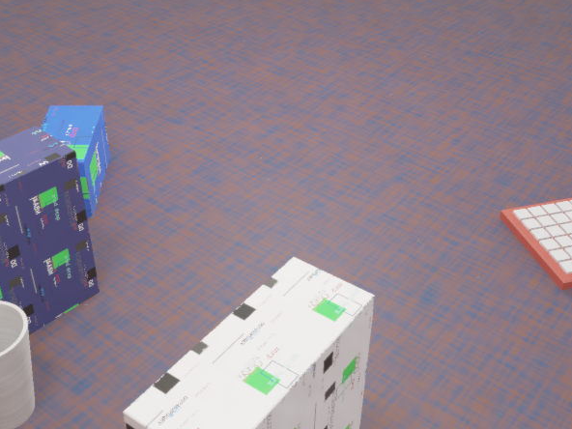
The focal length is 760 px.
Prompt: How much further away from here is the surface at 251,34 than the surface at 98,220?
Response: Roughly 42.0 centimeters.

Prompt: The box seen at 22,224: more than 100 centimeters from the lens or not? Return a boolean.
Response: False

Prompt: How much distance separates the camera from the surface at 275,315?
Response: Roughly 47.3 centimeters.

Prompt: How much distance separates the camera from the surface at 10,351?
Response: Roughly 59.6 centimeters.

Prompt: Which of the surface at 22,182 and the surface at 270,414 is at the front, depth-wise?
Response: The surface at 270,414.

Prompt: Please tell me the depth of the surface at 22,300 as seen from the camera.
Response: Roughly 71.2 centimeters.

